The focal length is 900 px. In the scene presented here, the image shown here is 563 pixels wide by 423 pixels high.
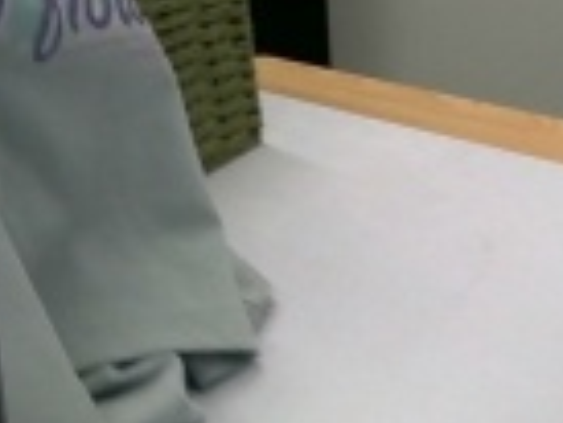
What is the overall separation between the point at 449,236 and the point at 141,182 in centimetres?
16.3

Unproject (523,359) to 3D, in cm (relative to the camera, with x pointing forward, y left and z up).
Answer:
(34.9, -9.7, -5.9)

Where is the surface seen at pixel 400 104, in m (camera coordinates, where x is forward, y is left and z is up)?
(0.634, -0.086, 0.076)

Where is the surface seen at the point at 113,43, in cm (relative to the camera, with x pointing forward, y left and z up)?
(33.1, 6.0, 6.1)

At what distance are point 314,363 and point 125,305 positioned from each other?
79 millimetres

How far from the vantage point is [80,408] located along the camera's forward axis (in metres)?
0.298

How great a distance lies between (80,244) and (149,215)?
3.0 centimetres

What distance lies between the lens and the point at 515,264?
408 mm

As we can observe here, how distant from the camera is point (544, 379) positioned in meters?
0.336

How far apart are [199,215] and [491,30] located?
1.419 meters

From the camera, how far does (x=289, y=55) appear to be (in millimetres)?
1718

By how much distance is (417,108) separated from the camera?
0.626 metres

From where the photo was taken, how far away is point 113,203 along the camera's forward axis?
0.348m

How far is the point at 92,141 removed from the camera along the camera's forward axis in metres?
0.334

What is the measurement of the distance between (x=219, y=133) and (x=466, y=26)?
128.2 cm

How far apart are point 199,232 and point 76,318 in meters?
0.059

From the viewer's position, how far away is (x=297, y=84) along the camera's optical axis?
2.241ft

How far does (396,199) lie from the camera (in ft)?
1.565
